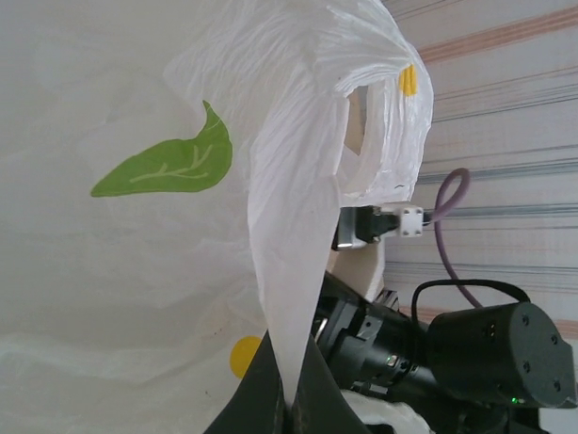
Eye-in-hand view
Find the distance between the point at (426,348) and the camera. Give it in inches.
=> Around 9.8in.
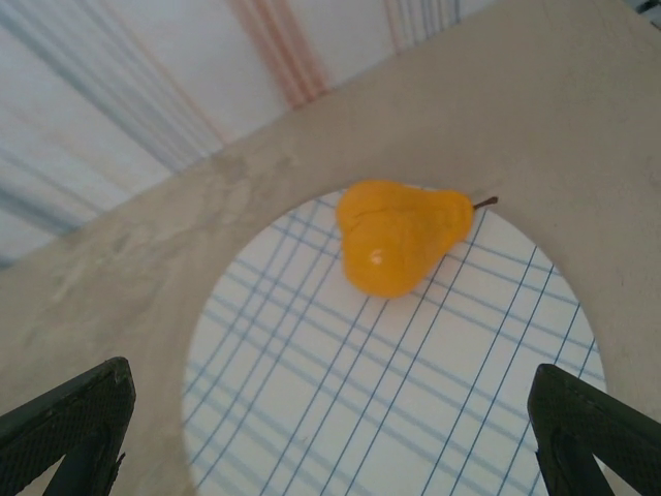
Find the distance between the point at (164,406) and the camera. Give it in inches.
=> Around 11.5in.
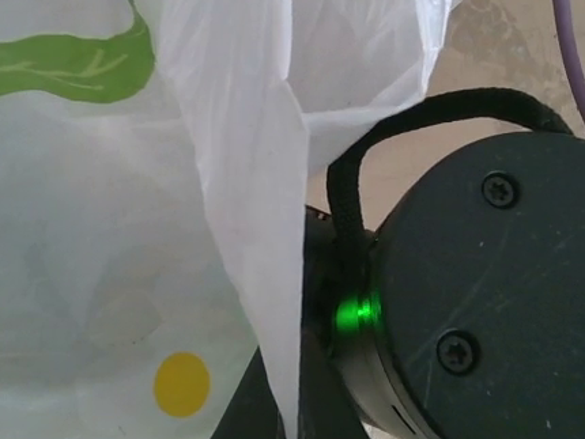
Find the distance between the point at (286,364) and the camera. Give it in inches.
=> Around 3.1in.
